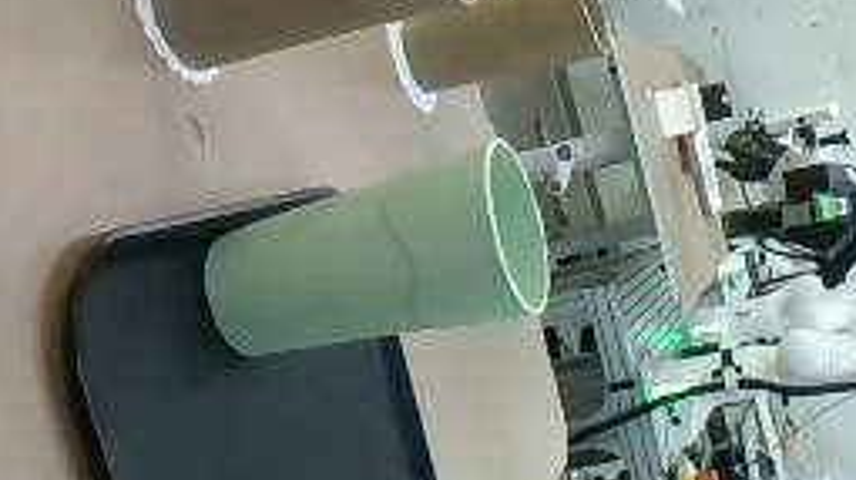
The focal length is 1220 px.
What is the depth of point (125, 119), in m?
0.566
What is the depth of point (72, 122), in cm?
52.5
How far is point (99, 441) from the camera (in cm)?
48.2
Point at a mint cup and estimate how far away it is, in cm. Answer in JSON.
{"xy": [441, 246], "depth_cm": 54.8}
